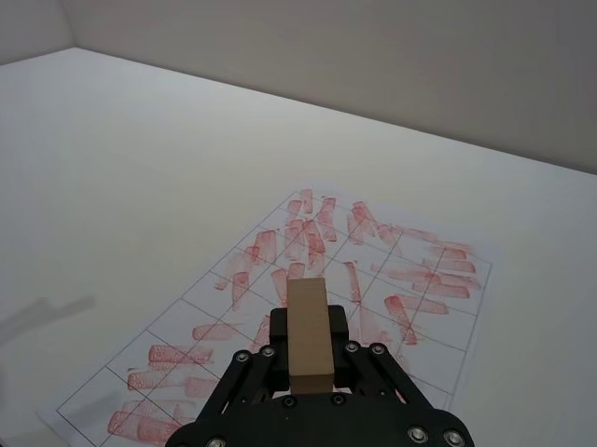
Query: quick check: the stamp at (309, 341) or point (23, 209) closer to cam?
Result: the stamp at (309, 341)
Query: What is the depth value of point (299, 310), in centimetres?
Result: 15.7 centimetres
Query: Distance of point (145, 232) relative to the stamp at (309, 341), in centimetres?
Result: 23.0 centimetres
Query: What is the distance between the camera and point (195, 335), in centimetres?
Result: 24.9 centimetres
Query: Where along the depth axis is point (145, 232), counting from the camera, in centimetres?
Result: 32.7 centimetres
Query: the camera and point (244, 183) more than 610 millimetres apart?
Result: no
